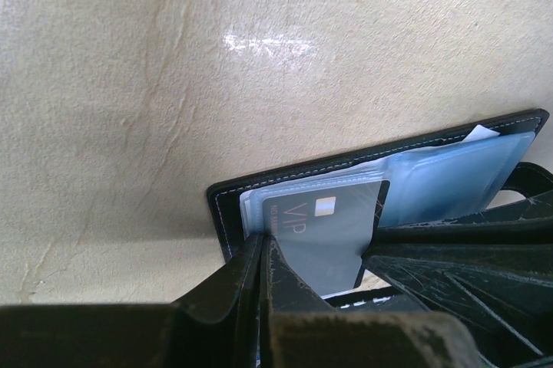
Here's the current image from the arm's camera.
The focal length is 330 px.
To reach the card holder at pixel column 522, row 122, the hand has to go right.
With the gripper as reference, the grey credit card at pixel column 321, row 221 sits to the right.
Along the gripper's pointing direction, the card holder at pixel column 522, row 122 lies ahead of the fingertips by 1.6 inches.
